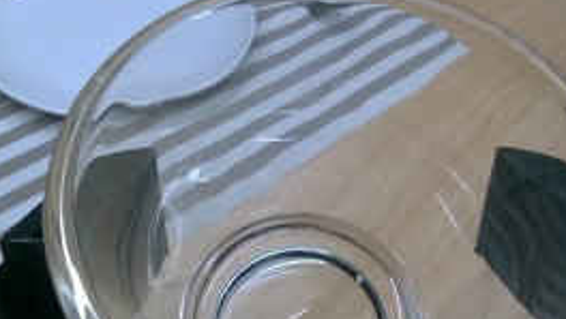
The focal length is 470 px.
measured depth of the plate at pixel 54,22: 361 mm
